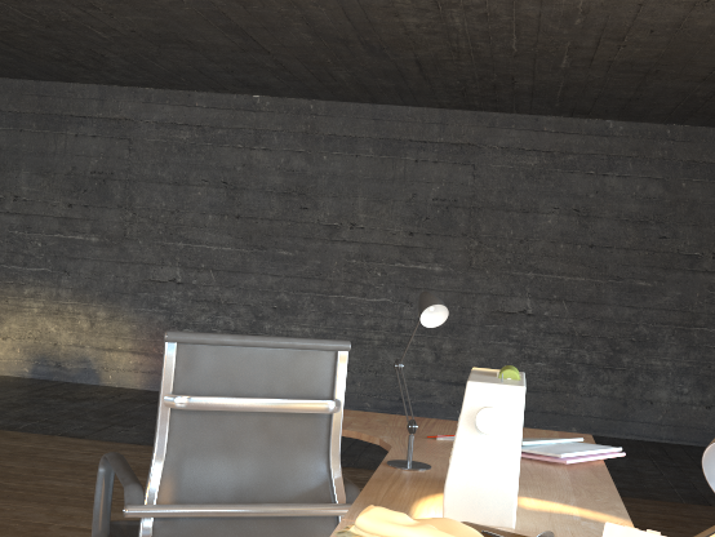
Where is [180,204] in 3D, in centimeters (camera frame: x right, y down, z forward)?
(-153, -56, 986)

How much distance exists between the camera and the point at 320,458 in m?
2.71

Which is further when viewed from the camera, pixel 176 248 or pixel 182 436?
pixel 176 248

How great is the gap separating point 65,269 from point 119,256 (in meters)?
0.50

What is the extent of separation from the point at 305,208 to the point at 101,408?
2389 mm

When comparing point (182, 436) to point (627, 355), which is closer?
point (182, 436)

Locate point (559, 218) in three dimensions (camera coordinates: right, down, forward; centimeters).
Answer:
(168, -41, 941)

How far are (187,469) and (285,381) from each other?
29cm

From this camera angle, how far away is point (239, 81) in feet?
29.6

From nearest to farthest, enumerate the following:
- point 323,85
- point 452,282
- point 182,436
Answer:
point 182,436 < point 323,85 < point 452,282

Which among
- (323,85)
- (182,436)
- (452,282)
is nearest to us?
(182,436)

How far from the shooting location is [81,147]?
999 cm

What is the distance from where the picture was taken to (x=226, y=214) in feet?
32.2

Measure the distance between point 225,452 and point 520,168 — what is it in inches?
281

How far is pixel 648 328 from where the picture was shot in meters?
9.32

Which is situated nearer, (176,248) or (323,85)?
(323,85)

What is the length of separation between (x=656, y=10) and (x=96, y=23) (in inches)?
138

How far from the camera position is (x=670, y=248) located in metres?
9.29

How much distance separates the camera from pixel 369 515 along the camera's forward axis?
1584 mm

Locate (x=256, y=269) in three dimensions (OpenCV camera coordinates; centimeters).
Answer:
(-86, 0, 977)

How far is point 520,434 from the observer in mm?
2131

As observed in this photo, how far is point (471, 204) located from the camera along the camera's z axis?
951 cm

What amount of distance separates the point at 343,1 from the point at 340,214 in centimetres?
396
